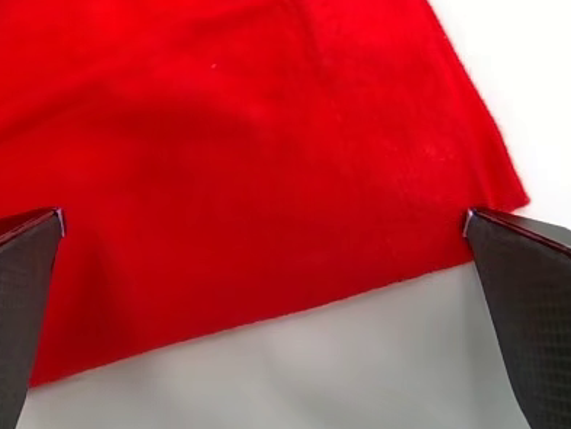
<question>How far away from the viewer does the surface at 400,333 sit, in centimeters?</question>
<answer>11cm.</answer>
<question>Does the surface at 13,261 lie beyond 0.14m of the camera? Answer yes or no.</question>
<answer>No.</answer>
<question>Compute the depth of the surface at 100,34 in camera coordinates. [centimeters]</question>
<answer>12cm.</answer>
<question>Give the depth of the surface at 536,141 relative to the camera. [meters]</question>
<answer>0.11m.</answer>
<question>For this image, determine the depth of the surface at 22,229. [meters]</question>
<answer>0.08m.</answer>
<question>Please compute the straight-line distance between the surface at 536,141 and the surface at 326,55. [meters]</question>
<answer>0.04m.</answer>
